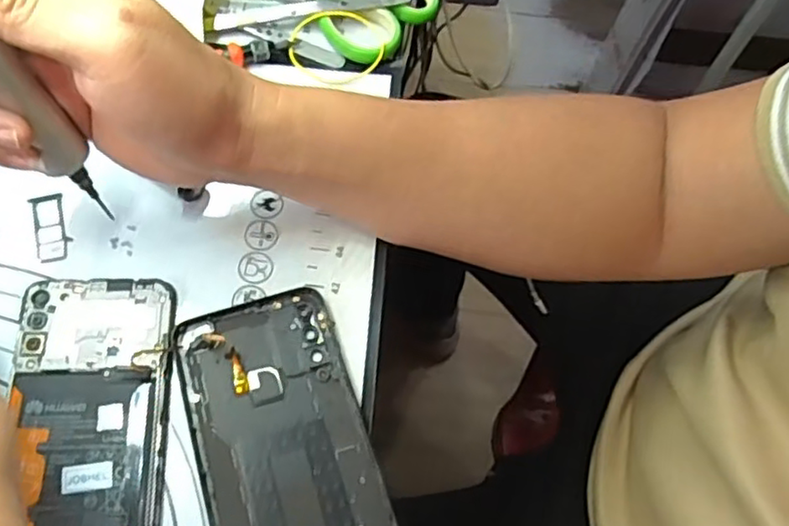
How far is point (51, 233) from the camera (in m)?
0.329
